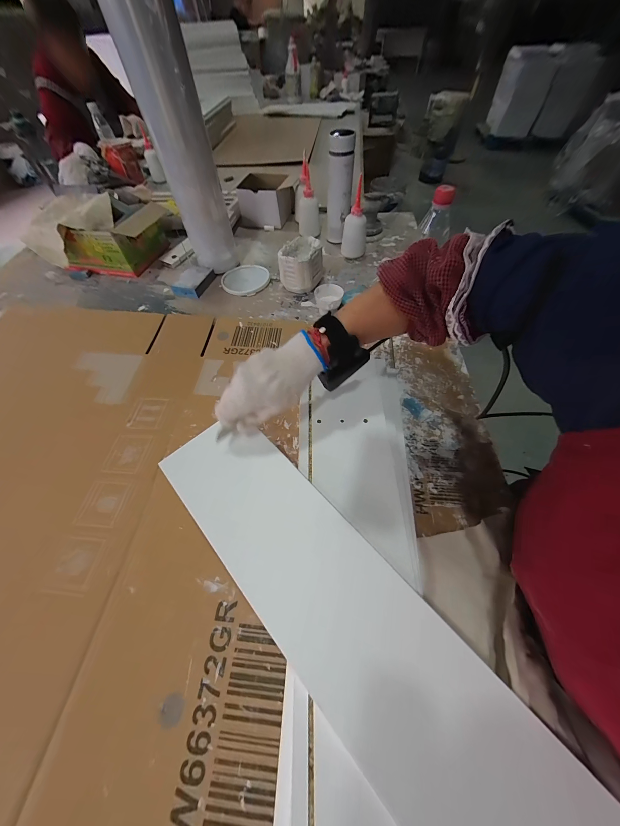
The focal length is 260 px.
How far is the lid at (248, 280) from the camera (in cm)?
67.8
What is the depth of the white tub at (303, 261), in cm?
64.0
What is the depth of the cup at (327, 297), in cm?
59.2
